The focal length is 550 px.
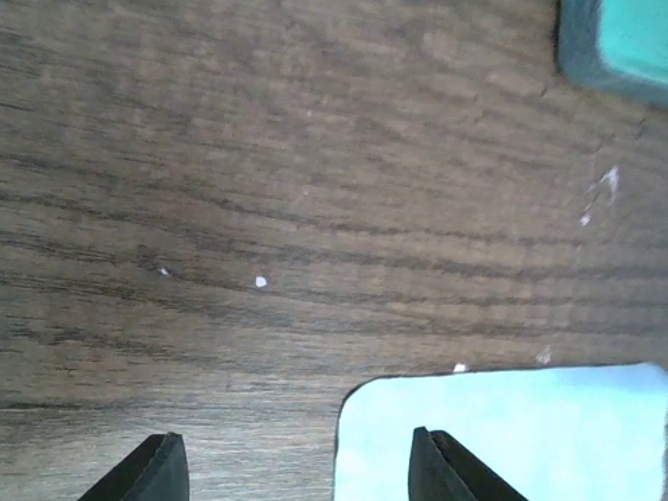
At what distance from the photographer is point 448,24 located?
0.160 m

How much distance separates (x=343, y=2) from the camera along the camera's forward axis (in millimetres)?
145

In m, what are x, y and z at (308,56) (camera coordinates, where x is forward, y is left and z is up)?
(0.142, 0.007, 0.050)

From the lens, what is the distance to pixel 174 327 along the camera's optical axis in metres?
0.129

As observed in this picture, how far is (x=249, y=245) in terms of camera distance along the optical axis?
0.449 feet

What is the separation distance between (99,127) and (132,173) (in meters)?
0.012

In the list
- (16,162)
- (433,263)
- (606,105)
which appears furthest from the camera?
(606,105)

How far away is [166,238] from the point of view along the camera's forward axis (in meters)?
0.128

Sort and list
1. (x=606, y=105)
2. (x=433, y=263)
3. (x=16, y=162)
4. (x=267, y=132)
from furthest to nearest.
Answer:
(x=606, y=105)
(x=433, y=263)
(x=267, y=132)
(x=16, y=162)

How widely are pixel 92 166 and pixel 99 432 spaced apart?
0.062 meters

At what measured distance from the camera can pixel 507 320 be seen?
17.3cm

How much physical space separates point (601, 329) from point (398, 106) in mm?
106

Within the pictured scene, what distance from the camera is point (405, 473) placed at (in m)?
0.159

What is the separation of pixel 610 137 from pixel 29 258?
0.590 ft

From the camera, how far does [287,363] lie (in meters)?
0.142

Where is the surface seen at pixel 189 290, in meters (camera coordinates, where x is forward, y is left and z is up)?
(0.131, 0.035, -0.010)

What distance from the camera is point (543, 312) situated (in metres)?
0.180

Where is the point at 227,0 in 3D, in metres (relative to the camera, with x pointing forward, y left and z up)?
(0.132, 0.026, 0.061)

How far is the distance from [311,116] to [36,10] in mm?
67

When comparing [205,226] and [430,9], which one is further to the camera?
[430,9]

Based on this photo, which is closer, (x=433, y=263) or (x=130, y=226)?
(x=130, y=226)

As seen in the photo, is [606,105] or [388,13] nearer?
[388,13]

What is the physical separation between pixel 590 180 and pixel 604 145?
0.013 metres
